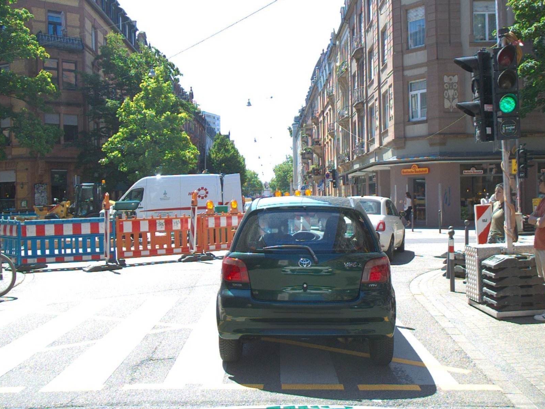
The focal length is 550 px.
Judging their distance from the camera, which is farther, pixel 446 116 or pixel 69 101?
pixel 69 101

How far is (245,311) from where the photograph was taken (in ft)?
15.3

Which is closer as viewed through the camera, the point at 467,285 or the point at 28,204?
the point at 467,285

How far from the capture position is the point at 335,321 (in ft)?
14.8

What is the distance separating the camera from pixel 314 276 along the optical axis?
461 cm

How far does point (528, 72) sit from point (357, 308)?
19131mm

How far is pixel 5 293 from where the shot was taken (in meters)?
9.37

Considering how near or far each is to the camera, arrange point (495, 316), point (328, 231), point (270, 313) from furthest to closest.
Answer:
point (495, 316) > point (328, 231) > point (270, 313)

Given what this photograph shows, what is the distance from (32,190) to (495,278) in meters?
37.3

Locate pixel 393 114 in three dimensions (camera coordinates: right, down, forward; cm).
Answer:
(641, -453, 2885)

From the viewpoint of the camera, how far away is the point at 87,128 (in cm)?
4056

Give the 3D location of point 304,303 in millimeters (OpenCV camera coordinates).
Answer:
(263, 786, 4561)

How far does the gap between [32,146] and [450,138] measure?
23.4 meters

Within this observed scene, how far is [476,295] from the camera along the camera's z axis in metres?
7.46

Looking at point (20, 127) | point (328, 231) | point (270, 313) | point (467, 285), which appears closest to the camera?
point (270, 313)

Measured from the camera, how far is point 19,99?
3438 cm

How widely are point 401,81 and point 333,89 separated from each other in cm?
2597

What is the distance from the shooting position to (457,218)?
88.8ft

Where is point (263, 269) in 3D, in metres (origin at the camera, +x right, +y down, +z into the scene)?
(-0.08, 0.52, 4.66)

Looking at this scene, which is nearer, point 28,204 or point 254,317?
point 254,317

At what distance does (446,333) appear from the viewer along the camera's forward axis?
6.27 metres

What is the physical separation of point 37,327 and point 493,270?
5.82m

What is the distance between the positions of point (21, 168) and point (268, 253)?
127 ft
